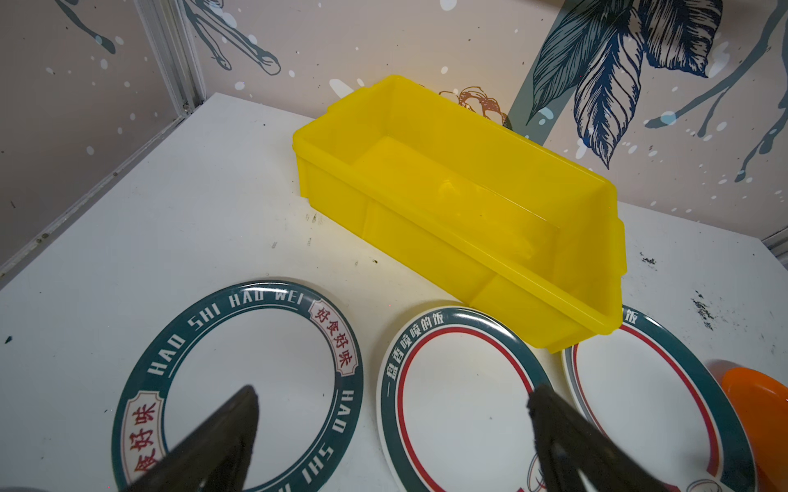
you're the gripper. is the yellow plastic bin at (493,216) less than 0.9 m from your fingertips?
Yes.
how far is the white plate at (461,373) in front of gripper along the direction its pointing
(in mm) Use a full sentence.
To be level with the white plate at (461,373), the gripper must still advance 134 mm.
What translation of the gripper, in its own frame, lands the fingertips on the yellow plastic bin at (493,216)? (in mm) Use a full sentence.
The fingertips will meet the yellow plastic bin at (493,216) after a gripper-frame move of 164 mm to the right, 76 mm down and 342 mm forward.
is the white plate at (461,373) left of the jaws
No.
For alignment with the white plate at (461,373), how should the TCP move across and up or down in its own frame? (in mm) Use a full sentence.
Aligning the claw with the white plate at (461,373) in the gripper's frame takes 73 mm to the right and 153 mm down.
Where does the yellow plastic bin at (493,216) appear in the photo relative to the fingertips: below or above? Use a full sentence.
In the photo, the yellow plastic bin at (493,216) is above the fingertips.
